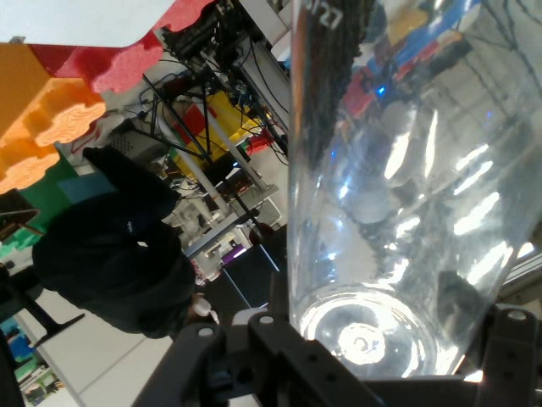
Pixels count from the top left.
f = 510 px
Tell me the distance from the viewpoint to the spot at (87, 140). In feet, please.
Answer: Estimated at 7.1 feet.
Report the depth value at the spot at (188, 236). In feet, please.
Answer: 22.2 feet from the camera.
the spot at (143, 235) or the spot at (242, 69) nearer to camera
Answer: The spot at (242, 69) is nearer the lens.
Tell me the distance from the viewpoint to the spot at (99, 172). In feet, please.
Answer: The depth is 7.5 feet.
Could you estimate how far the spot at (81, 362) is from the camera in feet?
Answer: The camera is 12.4 feet from the spot at (81, 362).
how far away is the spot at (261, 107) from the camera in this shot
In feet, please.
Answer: 6.5 feet.
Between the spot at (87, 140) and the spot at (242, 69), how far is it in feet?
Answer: It comes to 2.5 feet.
